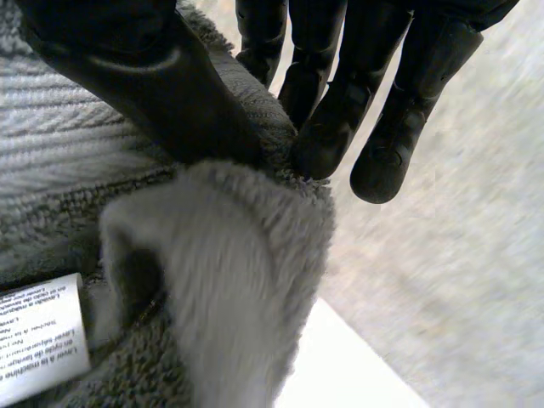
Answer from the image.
Which one is less deep in the scene, point x=457, y=224 or point x=351, y=206?
Answer: point x=457, y=224
How far does the camera sit from point x=478, y=279 in cm?
Answer: 57.4
Can you estimate how far point x=351, y=206 is from point x=478, y=279 in cm?
Answer: 25.5
